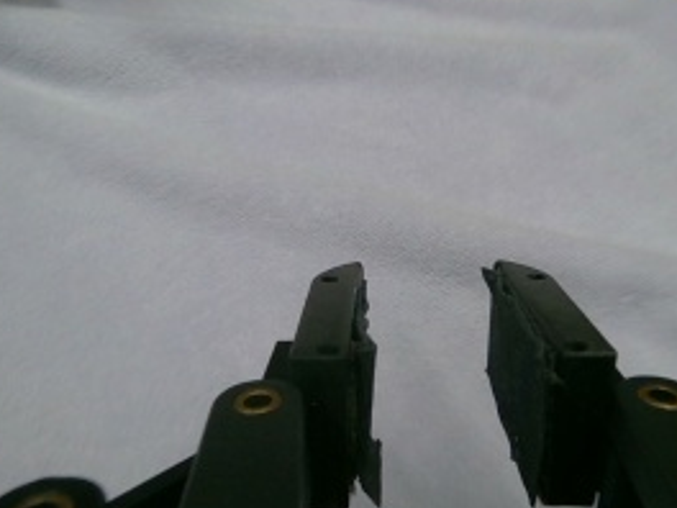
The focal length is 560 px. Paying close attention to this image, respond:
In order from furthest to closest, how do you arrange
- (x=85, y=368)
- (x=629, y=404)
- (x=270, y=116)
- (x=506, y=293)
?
(x=270, y=116) → (x=85, y=368) → (x=506, y=293) → (x=629, y=404)

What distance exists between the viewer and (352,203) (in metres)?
0.20

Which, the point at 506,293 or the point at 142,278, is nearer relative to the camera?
the point at 506,293

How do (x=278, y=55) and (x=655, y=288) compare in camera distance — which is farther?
(x=278, y=55)

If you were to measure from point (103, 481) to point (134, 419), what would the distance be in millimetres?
18

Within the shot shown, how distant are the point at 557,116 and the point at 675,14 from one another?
97 mm

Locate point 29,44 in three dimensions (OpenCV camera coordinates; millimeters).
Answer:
(-129, -88, 246)

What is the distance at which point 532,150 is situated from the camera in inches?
8.37

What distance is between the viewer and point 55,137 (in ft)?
0.72

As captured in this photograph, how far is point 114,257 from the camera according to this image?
19.1 centimetres

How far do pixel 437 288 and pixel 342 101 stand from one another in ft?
0.30

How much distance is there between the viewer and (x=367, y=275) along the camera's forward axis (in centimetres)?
18.8

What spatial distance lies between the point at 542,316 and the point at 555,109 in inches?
6.72

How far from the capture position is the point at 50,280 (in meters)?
0.19

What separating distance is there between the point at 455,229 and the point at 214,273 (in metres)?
0.08

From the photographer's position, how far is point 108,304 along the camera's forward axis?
0.597 ft

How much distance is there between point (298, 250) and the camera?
0.632 feet

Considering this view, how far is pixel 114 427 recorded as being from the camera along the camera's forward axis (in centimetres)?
16.2

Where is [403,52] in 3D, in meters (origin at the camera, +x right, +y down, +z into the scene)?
(0.029, -0.088, 0.243)

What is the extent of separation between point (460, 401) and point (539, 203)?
0.08 meters

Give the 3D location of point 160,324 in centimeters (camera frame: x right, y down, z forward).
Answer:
(-5.5, 2.2, 17.8)

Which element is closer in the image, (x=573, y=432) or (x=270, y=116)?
(x=573, y=432)

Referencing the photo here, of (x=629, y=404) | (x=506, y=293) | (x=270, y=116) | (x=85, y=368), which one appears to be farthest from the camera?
(x=270, y=116)
